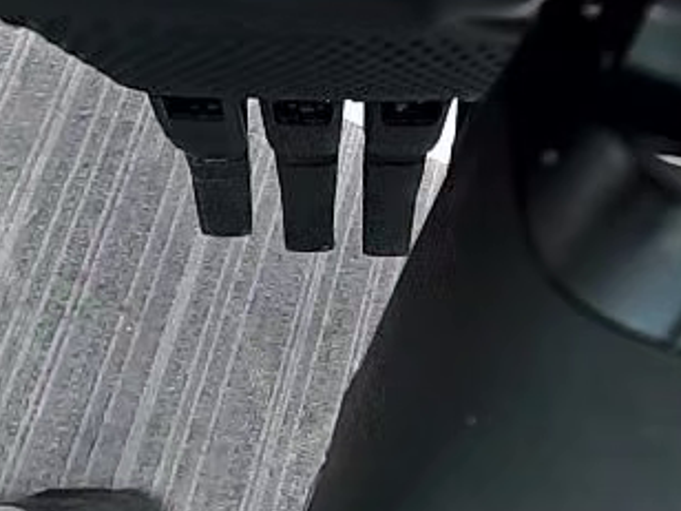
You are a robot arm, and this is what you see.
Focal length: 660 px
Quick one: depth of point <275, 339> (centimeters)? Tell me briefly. Somewhere near 63.9 centimetres.
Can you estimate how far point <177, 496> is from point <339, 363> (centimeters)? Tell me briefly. Roughly 19.7 centimetres in a straight line.
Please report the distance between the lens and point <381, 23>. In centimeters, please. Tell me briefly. About 6.2 centimetres from the camera.
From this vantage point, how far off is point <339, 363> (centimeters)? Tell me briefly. 65.7 centimetres or so.
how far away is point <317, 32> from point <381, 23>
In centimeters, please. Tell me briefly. 0.8 centimetres
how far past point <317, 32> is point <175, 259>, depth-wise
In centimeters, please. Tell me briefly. Around 56.0 centimetres, I think.
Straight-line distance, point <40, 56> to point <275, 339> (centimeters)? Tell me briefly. roughly 34.4 centimetres
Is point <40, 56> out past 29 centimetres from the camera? Yes
